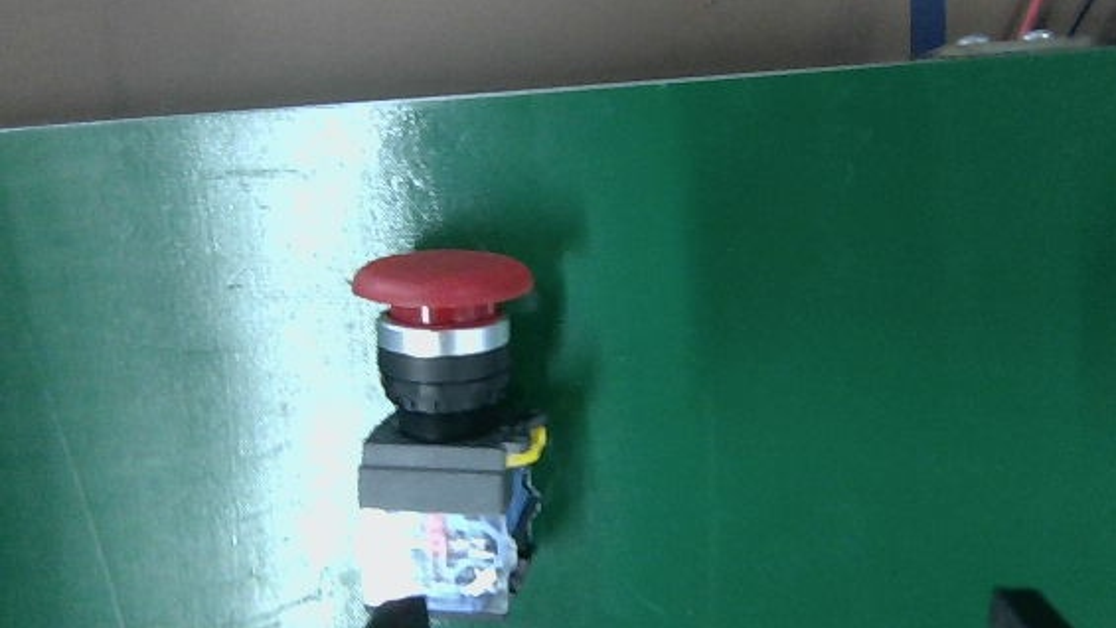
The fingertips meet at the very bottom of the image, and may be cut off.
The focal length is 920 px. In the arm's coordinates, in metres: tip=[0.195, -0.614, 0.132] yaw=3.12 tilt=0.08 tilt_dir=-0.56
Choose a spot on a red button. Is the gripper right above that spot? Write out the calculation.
Red button: pixel (431, 287)
Going straight down, the gripper lands at: (705, 496)
Offset right in the picture ≈ -0.057 m
Offset up in the picture ≈ 0.055 m
Picture right, in the arm's axes = (cos(yaw), sin(yaw)) = (cos(3.12), sin(3.12)) = (-1.000, 0.022)
Picture up, in the arm's axes = (-sin(yaw), cos(yaw)) = (-0.022, -1.000)
Move = offset right · picture right + offset up · picture up = -0.057 · (-1.000, 0.022) + 0.055 · (-0.022, -1.000) = (0.056, -0.056) m
Goal = tip + move = (0.195, -0.614) + (0.056, -0.056) = (0.251, -0.670) m
Length of the move = √(0.056² + (-0.056)²) = 0.079 m
Lined up (within 0.02 m)? 0.079 ≥ 0.02, so no
